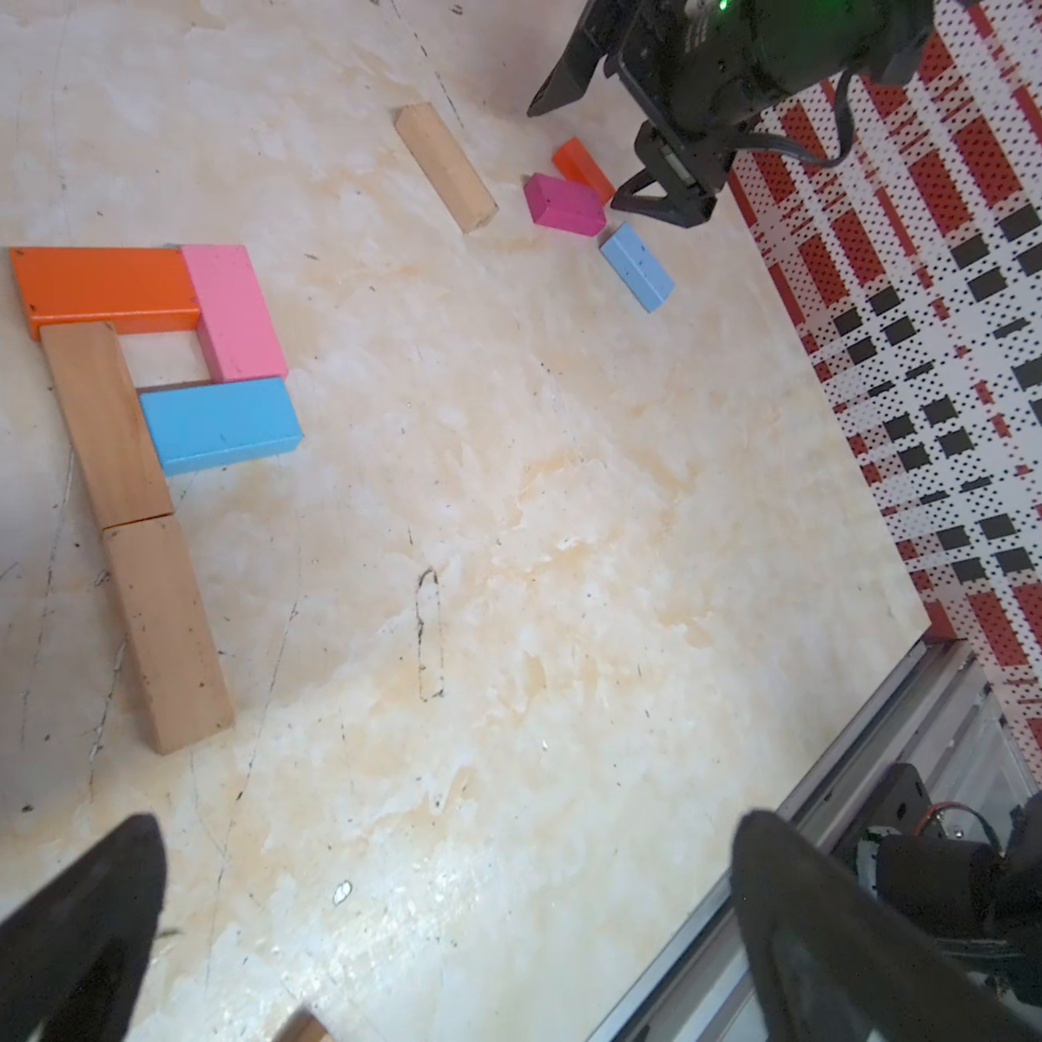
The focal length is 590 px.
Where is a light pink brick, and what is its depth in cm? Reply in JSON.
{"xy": [235, 312], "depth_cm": 25.2}
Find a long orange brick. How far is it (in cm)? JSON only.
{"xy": [104, 288], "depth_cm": 22.6}
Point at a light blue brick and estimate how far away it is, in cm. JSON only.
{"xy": [219, 423], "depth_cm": 23.4}
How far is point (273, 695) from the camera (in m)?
0.228
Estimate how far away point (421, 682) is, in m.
0.261
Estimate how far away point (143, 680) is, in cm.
19.6
